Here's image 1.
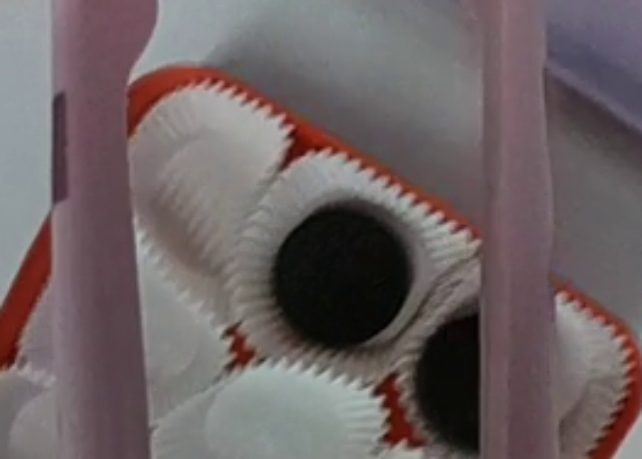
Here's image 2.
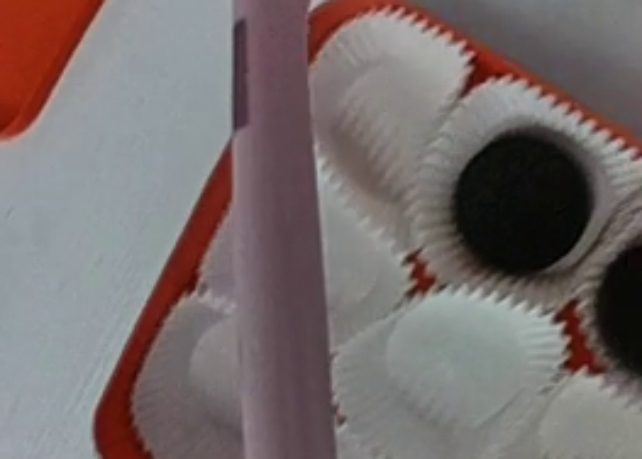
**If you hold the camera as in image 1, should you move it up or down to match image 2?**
Down

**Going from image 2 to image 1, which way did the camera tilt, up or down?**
Up

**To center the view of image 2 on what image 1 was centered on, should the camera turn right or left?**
Right

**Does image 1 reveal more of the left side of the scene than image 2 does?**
No

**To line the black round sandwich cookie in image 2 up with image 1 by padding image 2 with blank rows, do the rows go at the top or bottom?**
Top

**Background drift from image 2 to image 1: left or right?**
Left

